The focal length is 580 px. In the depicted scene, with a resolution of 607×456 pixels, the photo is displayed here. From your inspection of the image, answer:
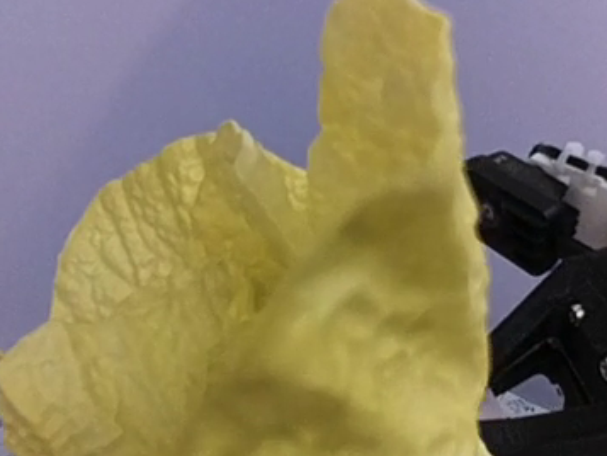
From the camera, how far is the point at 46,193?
61.1 centimetres

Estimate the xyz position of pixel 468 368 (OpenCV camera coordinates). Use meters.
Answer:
(0.020, 0.017, 0.068)

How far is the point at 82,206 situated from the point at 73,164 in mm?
51

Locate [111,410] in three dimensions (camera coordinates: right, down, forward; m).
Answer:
(-0.036, 0.033, 0.099)

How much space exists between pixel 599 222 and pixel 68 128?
570 millimetres

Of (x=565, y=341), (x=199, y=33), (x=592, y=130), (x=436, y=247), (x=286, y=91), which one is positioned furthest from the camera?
(x=286, y=91)

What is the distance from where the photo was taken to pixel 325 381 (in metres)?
0.07

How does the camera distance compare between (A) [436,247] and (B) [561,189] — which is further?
(B) [561,189]

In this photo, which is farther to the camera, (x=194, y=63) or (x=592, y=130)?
(x=194, y=63)

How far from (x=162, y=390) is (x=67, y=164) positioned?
58.2 cm

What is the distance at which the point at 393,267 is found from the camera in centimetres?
6.7

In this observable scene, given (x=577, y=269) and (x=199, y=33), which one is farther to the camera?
(x=199, y=33)

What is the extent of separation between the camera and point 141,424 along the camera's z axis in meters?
0.10

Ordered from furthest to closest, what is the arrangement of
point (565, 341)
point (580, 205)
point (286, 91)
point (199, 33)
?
point (286, 91) → point (199, 33) → point (580, 205) → point (565, 341)

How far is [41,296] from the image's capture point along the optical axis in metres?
0.63

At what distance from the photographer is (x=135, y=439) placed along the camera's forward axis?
0.317 ft

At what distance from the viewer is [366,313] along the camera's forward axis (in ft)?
0.22

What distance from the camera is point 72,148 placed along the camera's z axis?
24.34 inches

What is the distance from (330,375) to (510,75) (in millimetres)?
733

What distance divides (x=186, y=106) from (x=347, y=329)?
0.67 m

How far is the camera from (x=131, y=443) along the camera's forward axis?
0.316 ft

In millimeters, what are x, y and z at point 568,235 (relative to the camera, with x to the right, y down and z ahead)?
(100, 3, 203)

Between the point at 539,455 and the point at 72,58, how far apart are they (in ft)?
1.99
